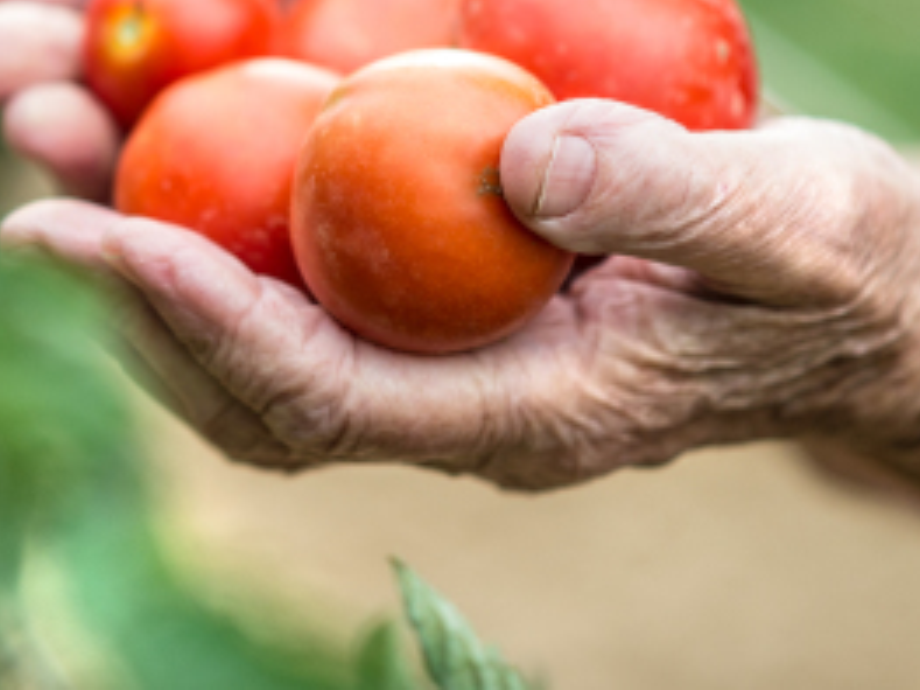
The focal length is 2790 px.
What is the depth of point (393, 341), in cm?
52.1
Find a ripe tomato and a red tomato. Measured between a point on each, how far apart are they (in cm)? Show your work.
Ripe tomato: at (617, 19), depth ≈ 54.8 cm
Red tomato: at (421, 204), depth ≈ 50.6 cm
Difference in the image plane ≈ 5.3 cm
Depth difference = 54.8 - 50.6 = 4.2 cm
Straight-line distance = sqrt(difference in the image plane^2 + depth difference^2) = sqrt(5.3^2 + 4.2^2) = 6.8 cm
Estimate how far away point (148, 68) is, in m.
0.59
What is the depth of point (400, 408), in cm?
51.5
